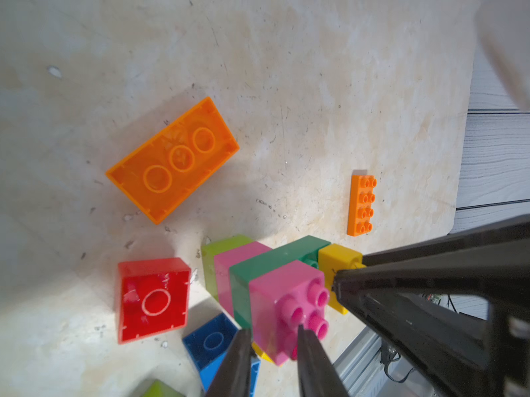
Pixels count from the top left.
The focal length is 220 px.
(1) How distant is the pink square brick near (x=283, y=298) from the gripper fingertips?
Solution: 0.8 inches
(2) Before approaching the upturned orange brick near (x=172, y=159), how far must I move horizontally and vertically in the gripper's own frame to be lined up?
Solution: left by 1.9 inches / up by 2.3 inches
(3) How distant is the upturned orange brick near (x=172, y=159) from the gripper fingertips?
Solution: 3.6 inches
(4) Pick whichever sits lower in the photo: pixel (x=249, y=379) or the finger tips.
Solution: pixel (x=249, y=379)
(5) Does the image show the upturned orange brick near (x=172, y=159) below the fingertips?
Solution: no
